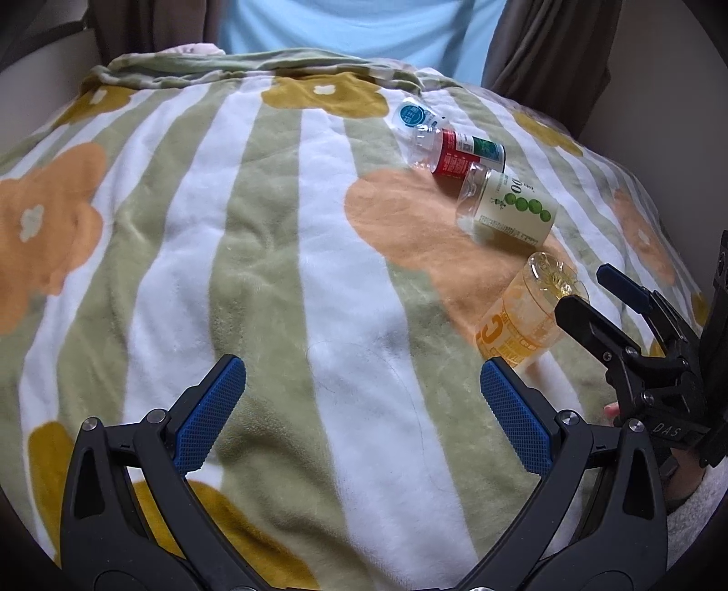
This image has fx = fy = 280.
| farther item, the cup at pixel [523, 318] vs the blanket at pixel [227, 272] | The blanket. |
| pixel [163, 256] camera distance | 0.19 m. |
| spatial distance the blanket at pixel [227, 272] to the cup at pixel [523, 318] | 0.21 m. |
